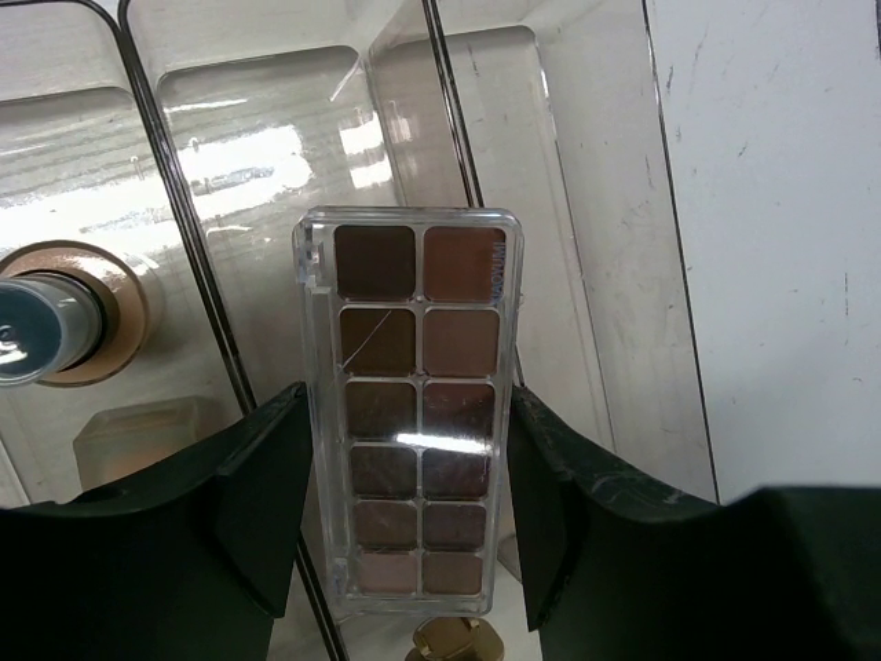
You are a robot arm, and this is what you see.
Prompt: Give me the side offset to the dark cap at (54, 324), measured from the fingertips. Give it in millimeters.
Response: Roughly 62 millimeters left.

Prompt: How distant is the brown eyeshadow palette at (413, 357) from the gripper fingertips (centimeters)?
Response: Around 1.6 centimeters, I'd say.

